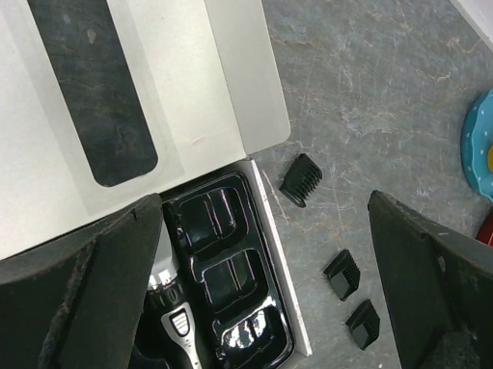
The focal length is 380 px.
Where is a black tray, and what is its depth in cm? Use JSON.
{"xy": [212, 220], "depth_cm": 31.3}
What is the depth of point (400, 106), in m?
0.526
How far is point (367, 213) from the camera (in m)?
0.493
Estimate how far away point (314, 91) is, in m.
0.434
